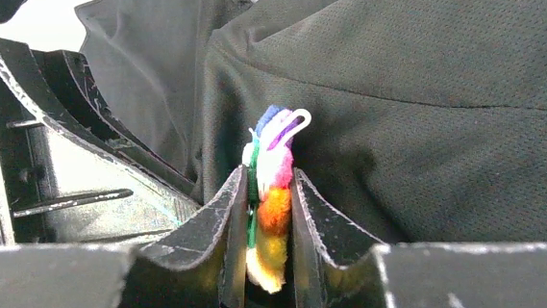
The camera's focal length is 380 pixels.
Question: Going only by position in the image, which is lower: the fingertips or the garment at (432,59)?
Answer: the fingertips

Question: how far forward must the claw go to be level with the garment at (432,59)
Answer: 23 mm

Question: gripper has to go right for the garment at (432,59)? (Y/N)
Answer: Y

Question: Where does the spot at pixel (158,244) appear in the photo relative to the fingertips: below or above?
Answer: below

